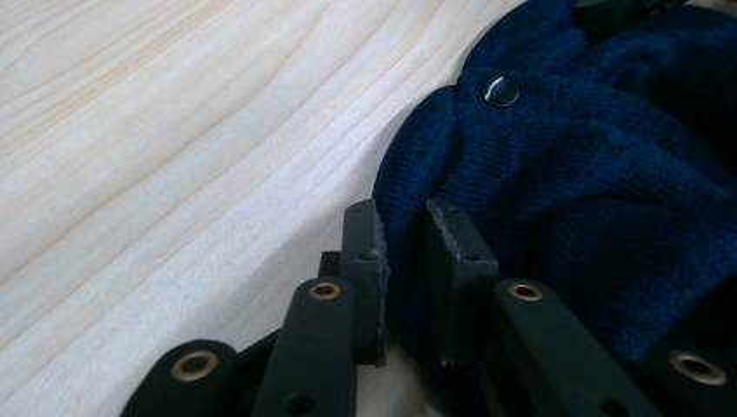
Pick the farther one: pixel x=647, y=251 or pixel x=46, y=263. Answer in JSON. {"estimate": "pixel x=46, y=263"}
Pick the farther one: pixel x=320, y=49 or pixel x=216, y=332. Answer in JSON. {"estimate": "pixel x=320, y=49"}
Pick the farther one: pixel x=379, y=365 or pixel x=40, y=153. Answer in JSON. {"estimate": "pixel x=40, y=153"}
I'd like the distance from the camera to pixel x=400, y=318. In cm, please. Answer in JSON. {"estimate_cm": 9.4}
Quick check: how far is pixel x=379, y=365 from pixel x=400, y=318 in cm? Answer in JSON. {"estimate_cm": 1.2}
